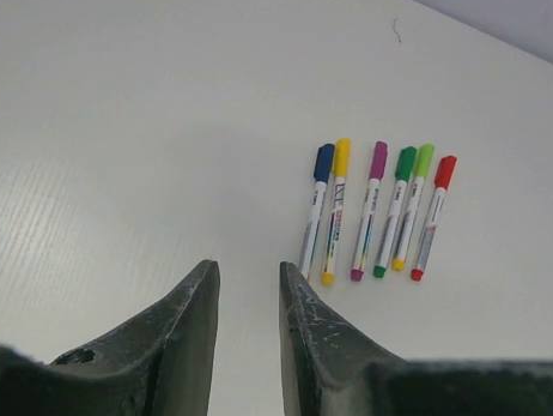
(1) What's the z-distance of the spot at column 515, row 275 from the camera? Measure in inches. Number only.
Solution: 18.1
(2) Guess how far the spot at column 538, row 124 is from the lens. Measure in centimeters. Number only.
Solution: 55.0
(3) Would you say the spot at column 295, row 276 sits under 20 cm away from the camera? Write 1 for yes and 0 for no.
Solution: 1
